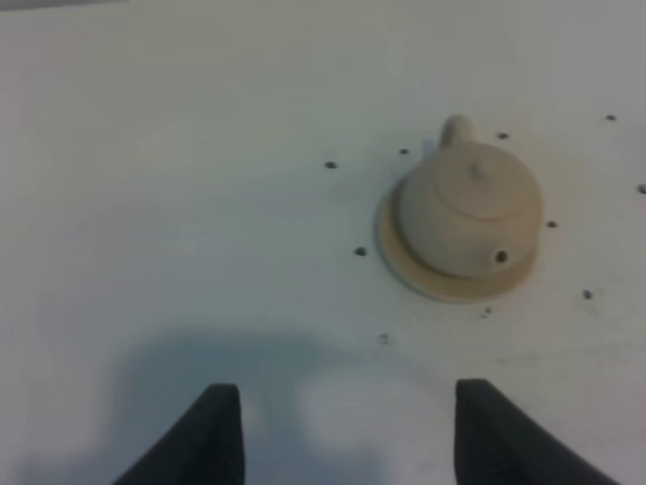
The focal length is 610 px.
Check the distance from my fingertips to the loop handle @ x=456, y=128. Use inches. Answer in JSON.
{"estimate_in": 12.1}

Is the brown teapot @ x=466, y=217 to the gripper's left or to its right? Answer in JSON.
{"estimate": "right"}

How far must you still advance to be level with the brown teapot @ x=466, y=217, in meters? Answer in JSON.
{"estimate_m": 0.229}

